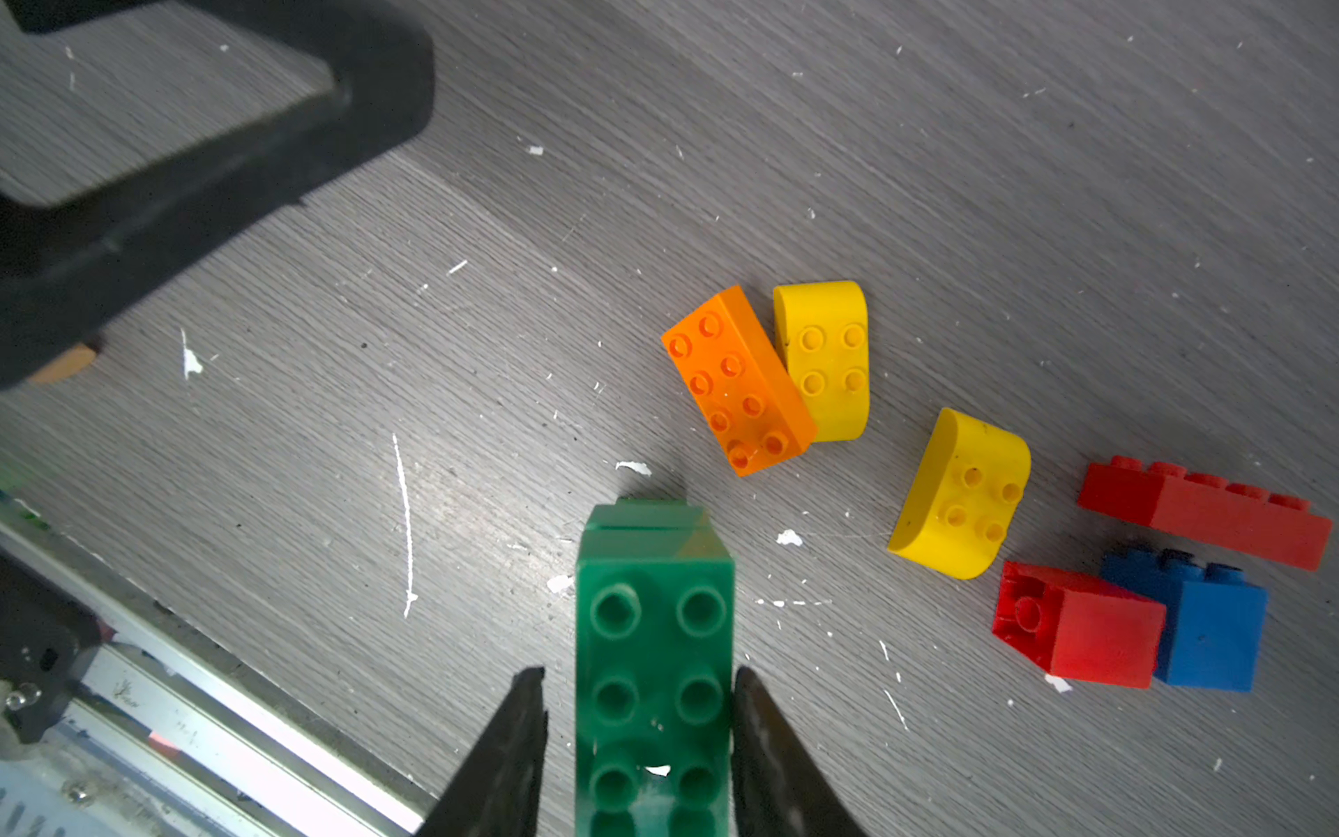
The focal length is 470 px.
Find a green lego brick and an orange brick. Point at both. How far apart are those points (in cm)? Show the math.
Green lego brick: at (653, 577), depth ≈ 8.9 cm
Orange brick: at (718, 347), depth ≈ 17.7 cm
Offset across the image ≈ 6.0 cm
Depth offset = 17.7 - 8.9 = 8.8 cm
Total distance = sqrt(offset across the image^2 + depth offset^2) = sqrt(6.0^2 + 8.8^2) = 10.7 cm
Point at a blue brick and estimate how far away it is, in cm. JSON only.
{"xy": [1192, 667], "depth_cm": 17.6}
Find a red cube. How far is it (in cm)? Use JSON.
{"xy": [1081, 626], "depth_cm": 17.6}
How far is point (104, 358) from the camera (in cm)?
21.3
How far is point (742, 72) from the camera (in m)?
0.196
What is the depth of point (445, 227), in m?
0.204
